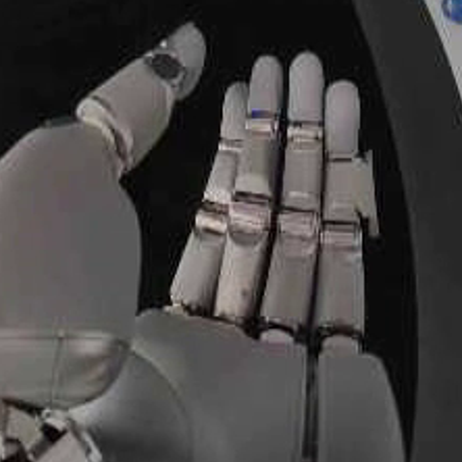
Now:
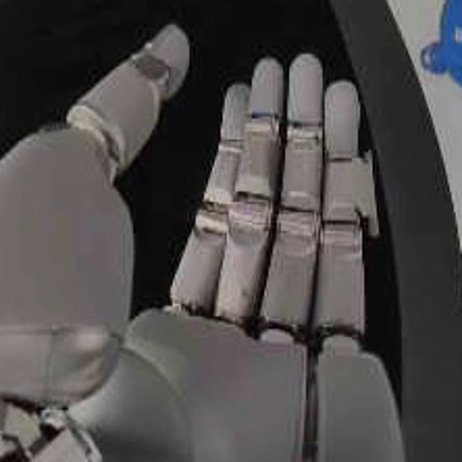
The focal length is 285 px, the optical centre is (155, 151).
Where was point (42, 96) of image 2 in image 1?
[38, 76]
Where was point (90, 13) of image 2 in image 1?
out of view
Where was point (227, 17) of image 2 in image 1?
out of view
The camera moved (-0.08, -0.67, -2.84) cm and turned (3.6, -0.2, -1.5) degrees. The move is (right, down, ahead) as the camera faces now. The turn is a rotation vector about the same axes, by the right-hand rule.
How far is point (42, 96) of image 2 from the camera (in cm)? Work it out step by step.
Same point in image 1: (38, 76)
Lens distortion: too large to triangulate
Depth ≈ 88.1 cm
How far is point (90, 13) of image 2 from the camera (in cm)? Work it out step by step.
Same point in image 1: out of view, so can't triangulate
Depth ≈ 91.7 cm
